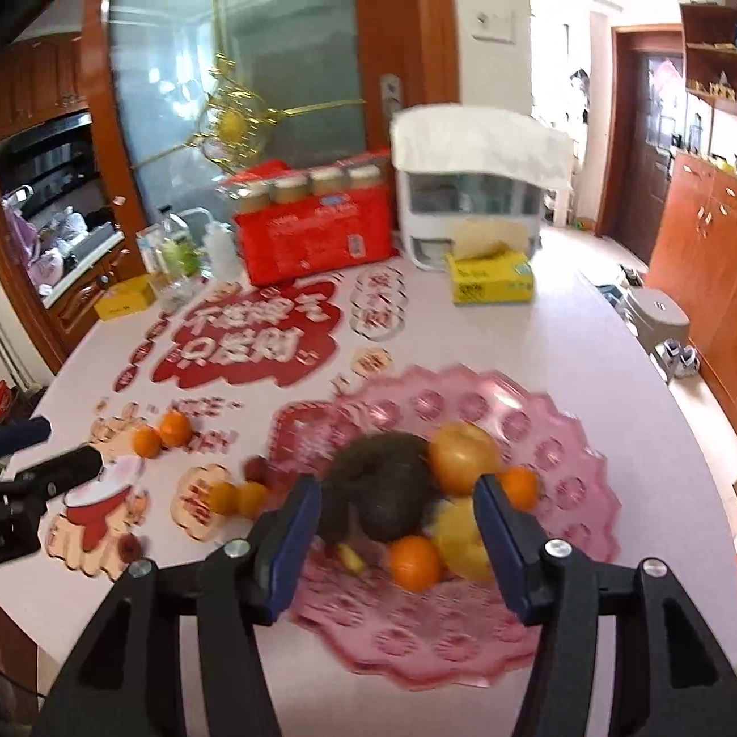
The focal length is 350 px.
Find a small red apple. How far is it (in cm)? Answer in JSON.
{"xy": [462, 451], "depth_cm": 26.8}
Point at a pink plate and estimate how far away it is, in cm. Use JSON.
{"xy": [456, 633], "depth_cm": 20.1}
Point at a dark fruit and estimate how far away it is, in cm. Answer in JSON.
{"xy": [254, 469], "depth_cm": 32.1}
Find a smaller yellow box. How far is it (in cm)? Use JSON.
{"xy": [503, 277], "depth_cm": 49.1}
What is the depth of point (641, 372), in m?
0.405
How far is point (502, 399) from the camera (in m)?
0.319
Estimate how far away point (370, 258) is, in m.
0.631
